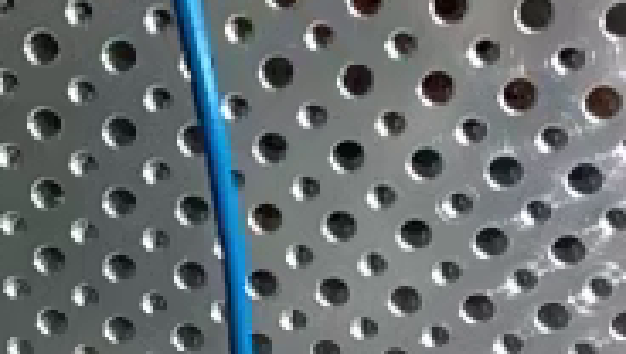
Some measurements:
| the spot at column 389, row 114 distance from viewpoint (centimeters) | 26.8 |
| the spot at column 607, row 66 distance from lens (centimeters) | 25.6 |
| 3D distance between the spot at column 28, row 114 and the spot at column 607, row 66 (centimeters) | 14.7 |
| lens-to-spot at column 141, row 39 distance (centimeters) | 26.1 |
